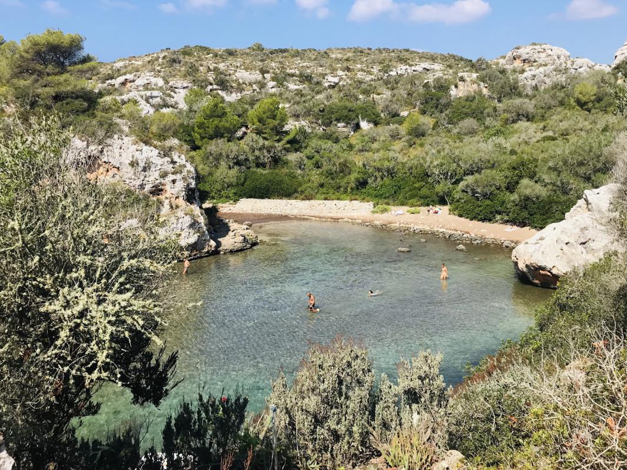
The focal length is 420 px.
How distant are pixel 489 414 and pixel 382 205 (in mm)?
41678

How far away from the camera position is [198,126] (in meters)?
65.3

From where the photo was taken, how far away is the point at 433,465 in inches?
341

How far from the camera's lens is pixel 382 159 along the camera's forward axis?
54309mm

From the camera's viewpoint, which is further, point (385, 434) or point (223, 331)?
point (223, 331)

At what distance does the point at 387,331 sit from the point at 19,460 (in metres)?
14.3

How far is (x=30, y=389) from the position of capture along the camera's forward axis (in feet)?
24.8

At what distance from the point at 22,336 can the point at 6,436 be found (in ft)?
6.94

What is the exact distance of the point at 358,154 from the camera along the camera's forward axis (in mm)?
61507

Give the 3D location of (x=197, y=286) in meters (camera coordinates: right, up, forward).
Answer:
(-7.01, -3.14, 25.94)

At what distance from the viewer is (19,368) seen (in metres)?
7.49

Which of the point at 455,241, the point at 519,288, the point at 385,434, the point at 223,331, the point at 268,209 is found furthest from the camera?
the point at 268,209

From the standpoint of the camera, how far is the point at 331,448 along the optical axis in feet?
30.7

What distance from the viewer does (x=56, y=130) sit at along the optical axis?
1044 cm

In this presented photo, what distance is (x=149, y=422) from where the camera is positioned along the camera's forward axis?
12.6 m

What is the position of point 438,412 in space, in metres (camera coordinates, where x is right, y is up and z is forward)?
(2.93, -4.15, 9.74)

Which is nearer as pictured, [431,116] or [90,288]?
[90,288]

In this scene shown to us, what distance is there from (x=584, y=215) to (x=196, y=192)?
28.3 meters

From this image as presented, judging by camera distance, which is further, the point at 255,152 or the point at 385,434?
the point at 255,152

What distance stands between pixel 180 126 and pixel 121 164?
123 feet

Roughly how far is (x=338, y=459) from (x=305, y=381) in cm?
185

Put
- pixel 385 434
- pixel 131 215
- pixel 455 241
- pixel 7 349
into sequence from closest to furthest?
1. pixel 7 349
2. pixel 385 434
3. pixel 131 215
4. pixel 455 241

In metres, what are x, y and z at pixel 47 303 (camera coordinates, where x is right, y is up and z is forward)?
(-4.86, -1.25, 8.00)
